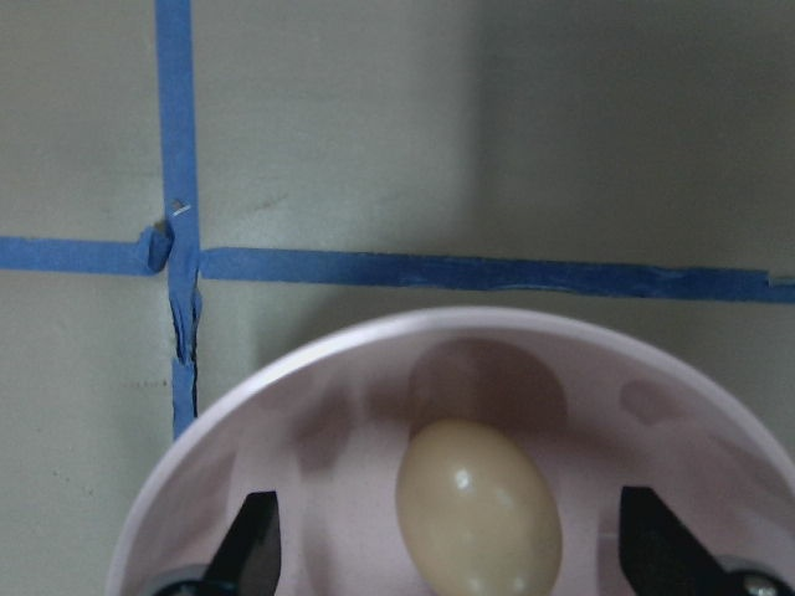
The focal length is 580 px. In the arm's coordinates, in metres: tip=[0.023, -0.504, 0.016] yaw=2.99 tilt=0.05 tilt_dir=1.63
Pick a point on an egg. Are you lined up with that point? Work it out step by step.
Egg: pixel (478, 509)
Spot straight below the gripper: (445, 506)
Gap right in the picture ≈ 0.008 m
Gap up in the picture ≈ 0.005 m
Picture right, in the arm's axes = (cos(yaw), sin(yaw)) = (cos(2.99), sin(2.99)) = (-0.989, 0.151)
Picture up, in the arm's axes = (-sin(yaw), cos(yaw)) = (-0.151, -0.989)
Move = gap right × picture right + gap up × picture up = 0.008 × (-0.989, 0.151) + 0.005 × (-0.151, -0.989) = (-0.009, -0.004) m
Target = tip + move = (0.023, -0.504) + (-0.009, -0.004) = (0.014, -0.508) m
Length of the move = √((-0.009)² + (-0.004)²) = 0.010 m
Lined up (within 0.02 m)? 0.010 < 0.02, so yes
